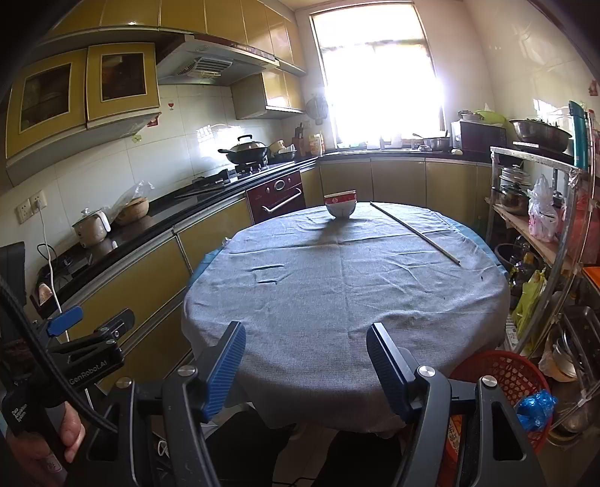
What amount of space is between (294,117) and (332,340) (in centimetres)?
237.3

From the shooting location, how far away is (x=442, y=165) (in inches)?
52.76

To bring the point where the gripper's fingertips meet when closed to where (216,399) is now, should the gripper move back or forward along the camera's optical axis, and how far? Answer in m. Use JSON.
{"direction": "back", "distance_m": 0.056}

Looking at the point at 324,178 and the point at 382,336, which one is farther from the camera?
the point at 324,178

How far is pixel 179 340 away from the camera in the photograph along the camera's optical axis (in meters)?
0.726

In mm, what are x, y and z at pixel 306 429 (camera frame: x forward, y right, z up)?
(681, 11, -602)

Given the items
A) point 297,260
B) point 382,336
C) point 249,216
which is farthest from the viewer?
point 249,216

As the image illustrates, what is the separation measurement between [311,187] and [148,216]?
1.165 m

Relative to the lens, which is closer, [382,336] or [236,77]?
[382,336]

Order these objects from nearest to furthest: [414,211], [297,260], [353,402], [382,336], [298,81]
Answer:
1. [382,336]
2. [353,402]
3. [297,260]
4. [414,211]
5. [298,81]

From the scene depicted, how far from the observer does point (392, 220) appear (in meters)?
0.746

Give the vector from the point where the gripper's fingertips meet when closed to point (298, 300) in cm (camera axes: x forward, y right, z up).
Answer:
(32.7, -1.1, -3.6)

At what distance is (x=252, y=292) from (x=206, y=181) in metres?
0.880

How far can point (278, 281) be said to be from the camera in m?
0.526

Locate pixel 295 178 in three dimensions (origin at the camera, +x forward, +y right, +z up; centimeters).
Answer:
(141.2, -5.3, 55.3)

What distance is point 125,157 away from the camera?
85.5 cm

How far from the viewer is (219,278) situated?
0.584 metres

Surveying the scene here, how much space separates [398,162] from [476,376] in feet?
5.189

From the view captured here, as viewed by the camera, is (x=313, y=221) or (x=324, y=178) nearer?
(x=313, y=221)

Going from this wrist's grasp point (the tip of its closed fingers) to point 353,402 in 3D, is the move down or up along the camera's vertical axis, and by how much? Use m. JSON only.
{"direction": "down", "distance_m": 0.145}

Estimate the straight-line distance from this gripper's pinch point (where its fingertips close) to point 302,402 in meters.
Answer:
0.215

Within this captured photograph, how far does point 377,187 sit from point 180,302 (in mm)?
1541

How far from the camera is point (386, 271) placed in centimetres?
49.3

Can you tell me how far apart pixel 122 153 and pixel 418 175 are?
191.7 cm

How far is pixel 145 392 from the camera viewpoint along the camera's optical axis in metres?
0.062

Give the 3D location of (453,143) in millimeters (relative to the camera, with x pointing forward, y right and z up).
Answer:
(1433, 1246, 1007)

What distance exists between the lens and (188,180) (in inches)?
50.80
